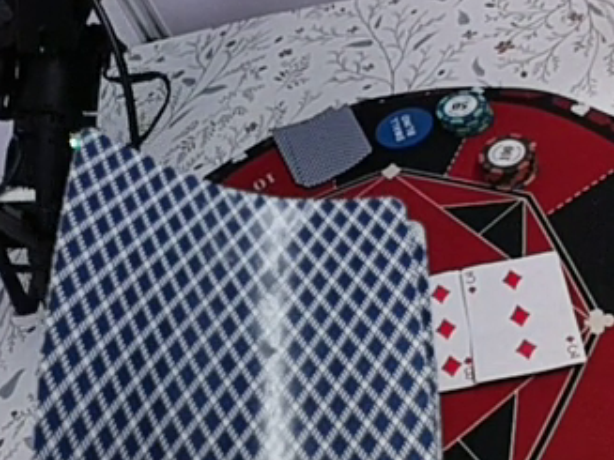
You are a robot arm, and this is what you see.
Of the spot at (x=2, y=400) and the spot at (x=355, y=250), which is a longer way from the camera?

The spot at (x=2, y=400) is further.

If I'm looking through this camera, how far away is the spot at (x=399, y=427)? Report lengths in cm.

Maybe 8.8 cm.

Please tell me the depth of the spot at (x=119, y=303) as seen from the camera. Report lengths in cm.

The spot at (x=119, y=303) sits about 9.0 cm away.

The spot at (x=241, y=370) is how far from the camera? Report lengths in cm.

The spot at (x=241, y=370) sits about 9.0 cm away.

